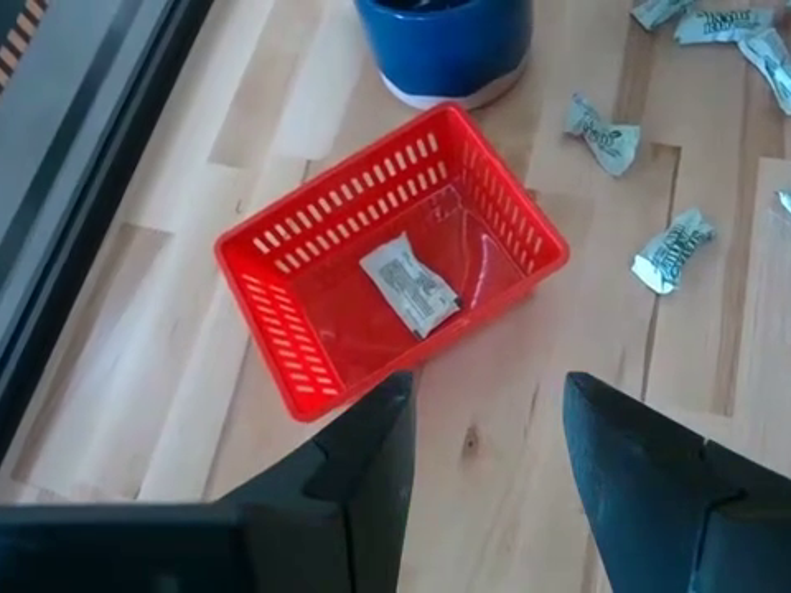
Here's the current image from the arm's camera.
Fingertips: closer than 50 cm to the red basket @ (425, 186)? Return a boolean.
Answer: True
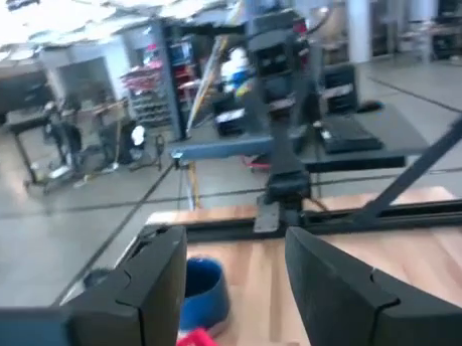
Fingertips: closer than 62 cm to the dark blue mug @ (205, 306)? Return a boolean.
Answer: True
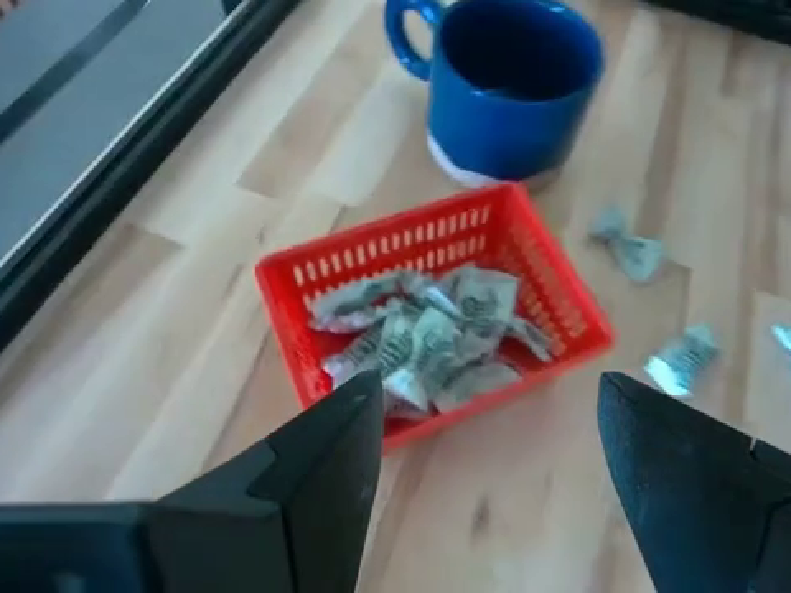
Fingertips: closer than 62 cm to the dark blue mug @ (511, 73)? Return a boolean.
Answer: True
